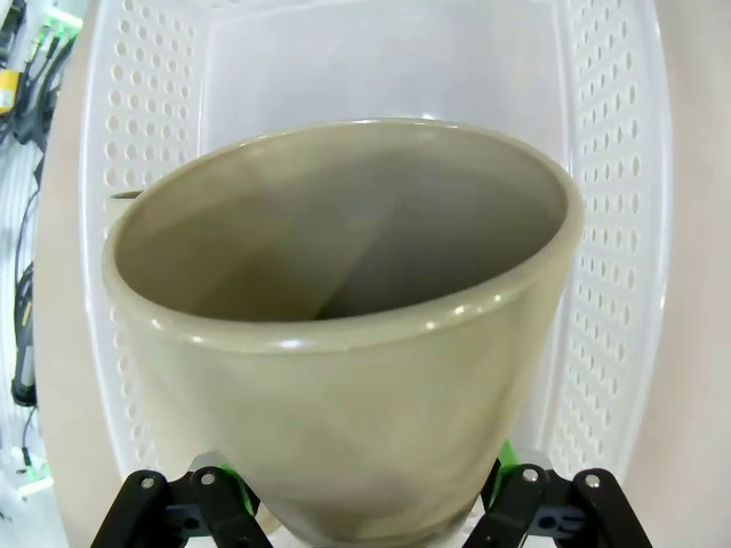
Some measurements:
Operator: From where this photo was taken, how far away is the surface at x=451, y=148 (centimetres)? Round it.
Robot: 10 centimetres.
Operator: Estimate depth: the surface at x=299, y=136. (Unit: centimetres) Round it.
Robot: 11 centimetres.
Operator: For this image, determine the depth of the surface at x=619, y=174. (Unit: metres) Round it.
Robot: 0.13 metres.
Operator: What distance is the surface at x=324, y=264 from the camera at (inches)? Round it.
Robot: 5 inches.
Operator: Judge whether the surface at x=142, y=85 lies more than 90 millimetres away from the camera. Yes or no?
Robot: Yes.
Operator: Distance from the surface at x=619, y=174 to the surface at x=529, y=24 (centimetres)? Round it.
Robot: 12 centimetres.
